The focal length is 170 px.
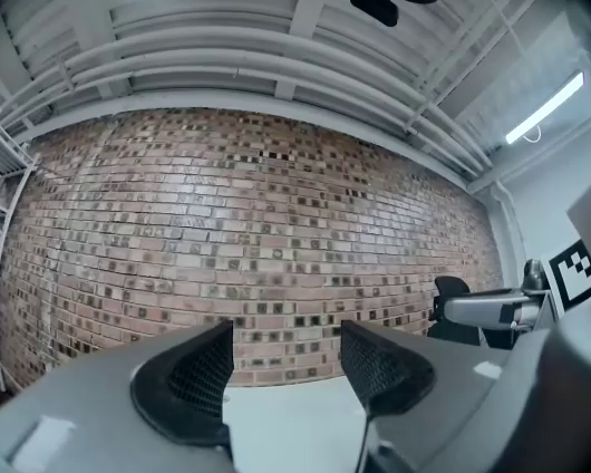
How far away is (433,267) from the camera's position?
1.03m

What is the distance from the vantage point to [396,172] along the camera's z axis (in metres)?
1.25

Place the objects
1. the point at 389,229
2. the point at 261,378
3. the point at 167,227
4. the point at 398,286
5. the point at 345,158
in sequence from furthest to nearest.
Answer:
the point at 345,158 > the point at 389,229 > the point at 398,286 > the point at 167,227 > the point at 261,378

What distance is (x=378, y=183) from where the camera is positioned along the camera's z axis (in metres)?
1.12

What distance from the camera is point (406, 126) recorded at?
1.19 m

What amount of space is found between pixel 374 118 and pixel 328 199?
138.5 centimetres

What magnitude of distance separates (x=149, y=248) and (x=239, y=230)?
0.41 metres

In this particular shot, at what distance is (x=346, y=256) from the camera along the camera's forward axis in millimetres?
846

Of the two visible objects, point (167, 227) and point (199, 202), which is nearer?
point (167, 227)

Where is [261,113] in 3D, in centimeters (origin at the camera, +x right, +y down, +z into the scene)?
(-23.2, -87.9, 103.2)

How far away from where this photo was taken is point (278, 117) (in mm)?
1059

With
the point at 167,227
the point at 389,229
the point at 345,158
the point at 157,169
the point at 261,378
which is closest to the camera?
the point at 261,378

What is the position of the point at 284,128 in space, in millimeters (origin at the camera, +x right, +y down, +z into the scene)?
(-66, -733, 1034)

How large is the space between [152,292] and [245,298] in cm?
40.1

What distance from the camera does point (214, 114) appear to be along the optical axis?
36.31 inches

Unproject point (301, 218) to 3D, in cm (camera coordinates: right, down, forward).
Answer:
(3.1, -9.3, 84.3)

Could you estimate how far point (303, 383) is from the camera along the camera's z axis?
58.3 cm

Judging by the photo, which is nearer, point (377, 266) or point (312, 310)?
point (312, 310)

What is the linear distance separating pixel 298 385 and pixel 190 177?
1095mm

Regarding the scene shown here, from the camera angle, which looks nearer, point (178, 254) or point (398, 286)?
point (178, 254)

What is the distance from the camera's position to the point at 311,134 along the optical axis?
3.568ft

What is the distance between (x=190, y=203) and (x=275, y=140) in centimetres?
64.7

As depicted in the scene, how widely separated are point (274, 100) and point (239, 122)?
1.362 ft
